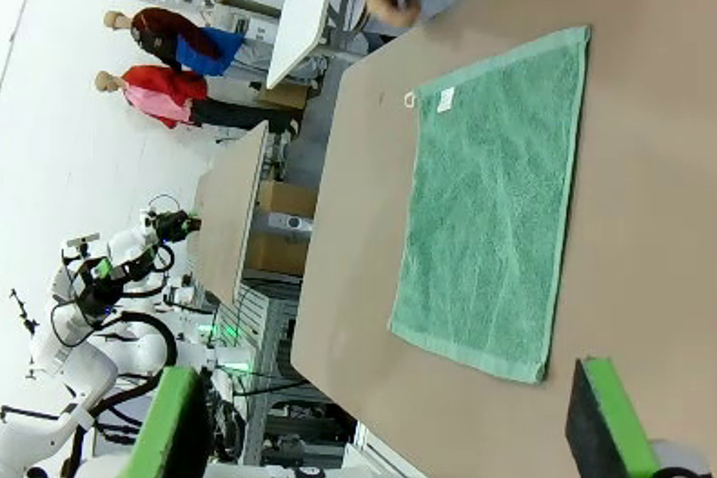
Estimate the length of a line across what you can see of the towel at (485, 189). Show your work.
Physical span ≈ 34.8 cm
Edges: (463, 365), (503, 55)
Apparent span = √((503 - 463)² + (365 - 55)²) = 313 px
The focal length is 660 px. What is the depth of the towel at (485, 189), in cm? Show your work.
Depth = focal length × physical span / apparent span = 660 × 34.8 / 313 = 73.4 cm
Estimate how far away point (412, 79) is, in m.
0.976
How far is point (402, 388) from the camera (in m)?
0.795
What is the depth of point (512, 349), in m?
0.605
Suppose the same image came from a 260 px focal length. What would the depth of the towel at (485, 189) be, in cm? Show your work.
Depth = focal length × physical span / apparent span = 260 × 34.8 / 313 = 28.9 cm
